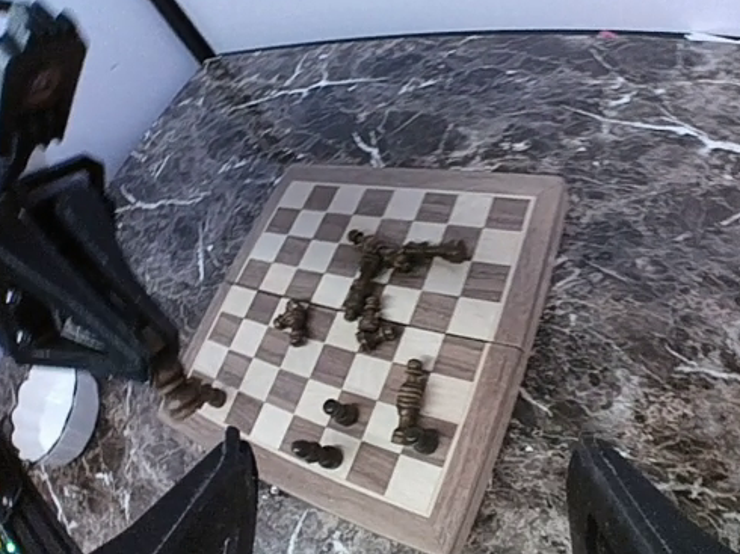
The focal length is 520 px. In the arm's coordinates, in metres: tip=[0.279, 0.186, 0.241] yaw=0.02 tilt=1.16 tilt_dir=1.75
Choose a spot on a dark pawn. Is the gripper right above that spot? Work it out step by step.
Dark pawn: at (311, 452)
Spot straight below the gripper: (549, 526)
Offset right in the image ≈ -0.137 m
Offset up in the image ≈ 0.051 m
Image right, in the arm's axes = (cos(yaw), sin(yaw)) = (cos(0.02), sin(0.02)) = (1.000, 0.020)
Image up, in the arm's axes = (-sin(yaw), cos(yaw)) = (-0.020, 1.000)
Move = offset right × image right + offset up × image up = -0.137 × (1.000, 0.020) + 0.051 × (-0.020, 1.000) = (-0.138, 0.048) m
Target = tip + move = (0.279, 0.186) + (-0.138, 0.048) = (0.141, 0.234) m
Length of the move = √((-0.138)² + 0.048²) = 0.146 m
Lined up (within 0.02 m)? 0.146 ≥ 0.02, so no
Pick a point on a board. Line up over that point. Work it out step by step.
Board: at (462, 319)
Spot straight below the gripper: (549, 526)
Offset right in the image ≈ -0.042 m
Offset up in the image ≈ 0.144 m
Image right, in the arm's axes = (cos(yaw), sin(yaw)) = (cos(0.02), sin(0.02)) = (1.000, 0.020)
Image up, in the arm's axes = (-sin(yaw), cos(yaw)) = (-0.020, 1.000)
Move = offset right × image right + offset up × image up = -0.042 × (1.000, 0.020) + 0.144 × (-0.020, 1.000) = (-0.045, 0.143) m
Target = tip + move = (0.279, 0.186) + (-0.045, 0.143) = (0.234, 0.329) m
Length of the move = √((-0.045)² + 0.143²) = 0.150 m
Lined up to begin with (within 0.02 m)? 0.150 ≥ 0.02, so no
